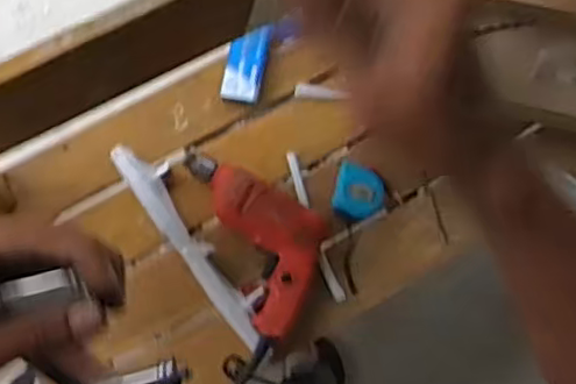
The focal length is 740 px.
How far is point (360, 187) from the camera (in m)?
0.99
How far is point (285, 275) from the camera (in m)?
0.96
